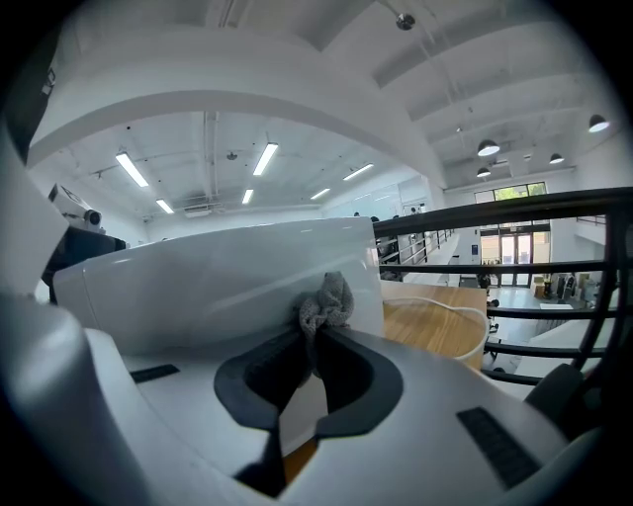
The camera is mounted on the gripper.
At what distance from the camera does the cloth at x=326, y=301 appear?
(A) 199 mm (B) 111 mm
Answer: B
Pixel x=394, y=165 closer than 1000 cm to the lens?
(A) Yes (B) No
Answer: A
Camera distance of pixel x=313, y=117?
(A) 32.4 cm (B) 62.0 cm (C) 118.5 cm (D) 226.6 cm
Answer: C
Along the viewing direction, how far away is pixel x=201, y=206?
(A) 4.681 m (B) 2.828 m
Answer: A
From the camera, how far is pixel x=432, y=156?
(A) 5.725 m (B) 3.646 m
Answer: B
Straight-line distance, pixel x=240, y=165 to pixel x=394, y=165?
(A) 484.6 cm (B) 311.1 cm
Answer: A
